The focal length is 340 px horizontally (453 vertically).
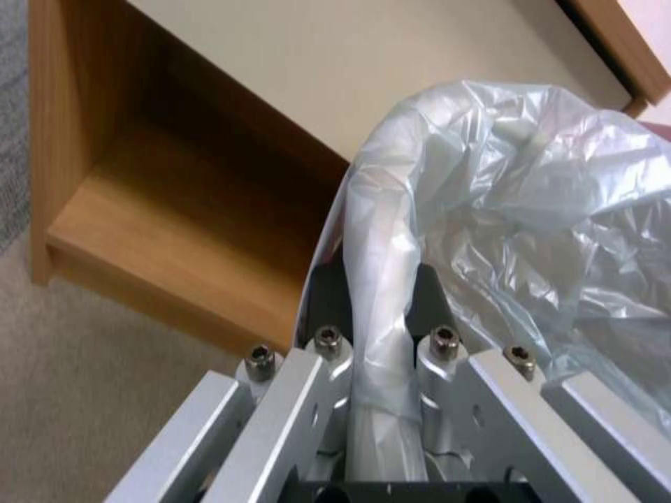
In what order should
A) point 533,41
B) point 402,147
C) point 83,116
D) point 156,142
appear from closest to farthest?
point 402,147
point 533,41
point 83,116
point 156,142

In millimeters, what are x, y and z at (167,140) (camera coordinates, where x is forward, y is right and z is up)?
(467, -231, 115)

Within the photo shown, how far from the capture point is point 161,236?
15.49 inches

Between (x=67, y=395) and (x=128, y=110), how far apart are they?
26.0 centimetres

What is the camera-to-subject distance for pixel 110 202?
37.7 centimetres

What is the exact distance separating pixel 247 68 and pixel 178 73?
14.51 inches

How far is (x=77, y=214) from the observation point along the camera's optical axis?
351mm

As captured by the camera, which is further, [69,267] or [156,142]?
[156,142]

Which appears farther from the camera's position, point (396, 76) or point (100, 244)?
point (100, 244)

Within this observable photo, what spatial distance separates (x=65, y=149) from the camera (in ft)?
1.01

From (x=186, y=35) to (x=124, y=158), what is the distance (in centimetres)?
24.7

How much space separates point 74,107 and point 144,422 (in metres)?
0.24

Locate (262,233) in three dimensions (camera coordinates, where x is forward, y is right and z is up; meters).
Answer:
(0.485, -0.104, 0.019)

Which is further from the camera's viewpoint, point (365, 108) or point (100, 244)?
point (100, 244)

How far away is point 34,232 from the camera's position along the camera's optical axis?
1.069ft

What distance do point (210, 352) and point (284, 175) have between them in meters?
0.25

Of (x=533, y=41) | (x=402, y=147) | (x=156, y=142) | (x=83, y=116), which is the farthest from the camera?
(x=156, y=142)

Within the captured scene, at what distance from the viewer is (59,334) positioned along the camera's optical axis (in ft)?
1.16

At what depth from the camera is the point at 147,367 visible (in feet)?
1.26

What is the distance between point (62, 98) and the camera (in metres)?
0.27

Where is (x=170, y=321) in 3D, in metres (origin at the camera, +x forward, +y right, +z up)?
(0.409, -0.199, -0.063)

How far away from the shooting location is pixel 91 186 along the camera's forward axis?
374 millimetres

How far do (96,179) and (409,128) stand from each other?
38.4 centimetres
